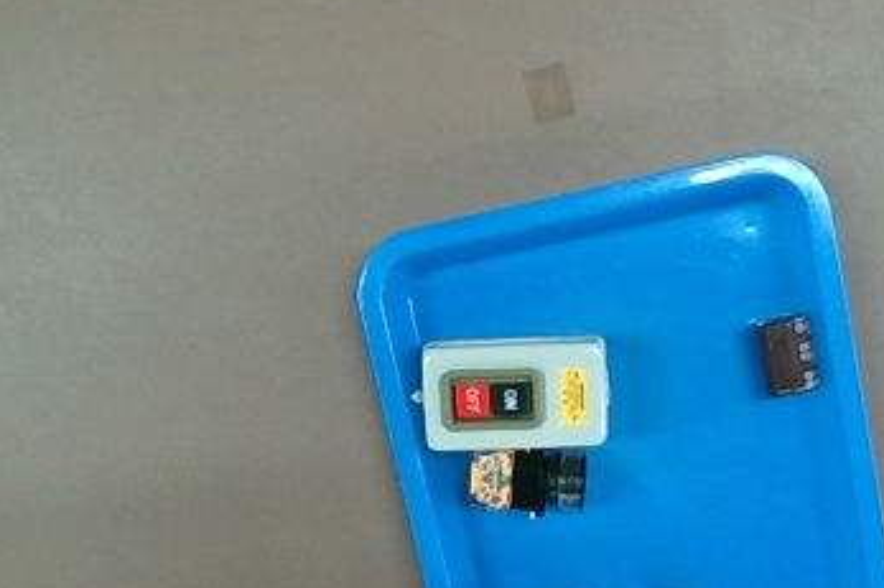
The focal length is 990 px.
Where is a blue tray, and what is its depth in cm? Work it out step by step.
Location: (724, 546)
Edges: (411, 522), (867, 423)
Span in the image = sqrt((867 - 411)**2 + (522 - 423)**2) = 467 px
Physical span ~ 26.2 cm
Distance = focal length * physical span / span in the image = 990 * 26.2 / 467 = 55.5 cm
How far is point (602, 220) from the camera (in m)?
0.549
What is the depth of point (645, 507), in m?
0.589
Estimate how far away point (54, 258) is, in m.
0.572
